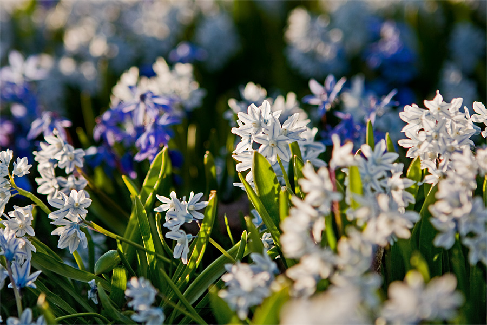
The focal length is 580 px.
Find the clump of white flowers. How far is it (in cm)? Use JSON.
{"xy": [179, 219], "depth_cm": 37.3}
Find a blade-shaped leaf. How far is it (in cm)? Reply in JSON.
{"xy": [147, 242], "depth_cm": 40.4}
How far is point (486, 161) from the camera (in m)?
0.351
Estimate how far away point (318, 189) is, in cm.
31.6
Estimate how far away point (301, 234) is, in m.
0.312
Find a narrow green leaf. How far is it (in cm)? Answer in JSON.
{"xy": [199, 241], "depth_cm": 40.0}
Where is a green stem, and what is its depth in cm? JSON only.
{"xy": [124, 239], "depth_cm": 38.6}
